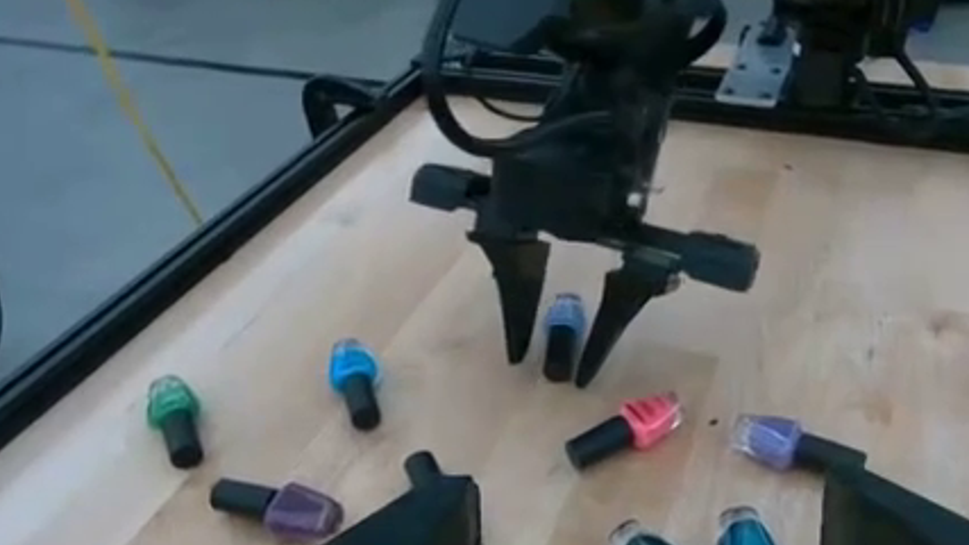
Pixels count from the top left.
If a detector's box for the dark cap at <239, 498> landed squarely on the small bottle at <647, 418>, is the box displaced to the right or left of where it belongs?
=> Right.
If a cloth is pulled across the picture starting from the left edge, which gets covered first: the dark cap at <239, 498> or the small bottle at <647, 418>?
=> The dark cap.
